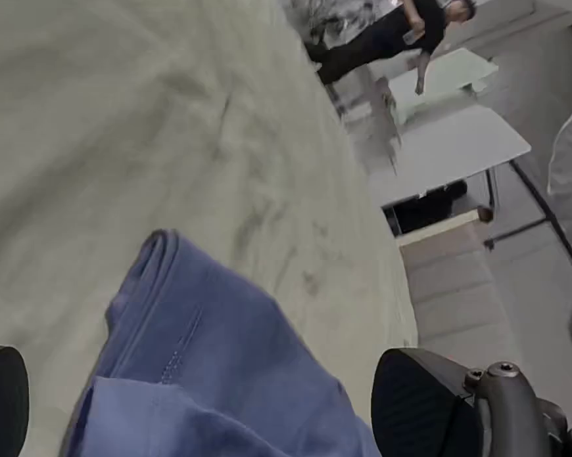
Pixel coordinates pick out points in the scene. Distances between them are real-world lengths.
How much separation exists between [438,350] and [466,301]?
208mm

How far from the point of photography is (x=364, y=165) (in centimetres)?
381.2

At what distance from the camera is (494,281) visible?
1.271m

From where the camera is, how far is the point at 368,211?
0.986 m

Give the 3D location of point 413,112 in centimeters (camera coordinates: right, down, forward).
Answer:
(150.8, -127.5, 407.3)

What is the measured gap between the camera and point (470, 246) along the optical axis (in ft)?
4.626

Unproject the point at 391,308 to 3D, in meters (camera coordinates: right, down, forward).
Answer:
(0.263, 0.199, 0.903)

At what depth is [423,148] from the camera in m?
3.564

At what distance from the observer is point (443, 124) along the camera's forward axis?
147.24 inches

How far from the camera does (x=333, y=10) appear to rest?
682.2 cm

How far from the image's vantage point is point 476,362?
1.099 metres

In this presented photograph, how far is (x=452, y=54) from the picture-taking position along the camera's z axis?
436.8cm

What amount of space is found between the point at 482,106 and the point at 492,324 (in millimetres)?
3283

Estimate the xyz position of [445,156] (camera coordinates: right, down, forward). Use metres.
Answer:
(1.503, -0.616, 3.293)
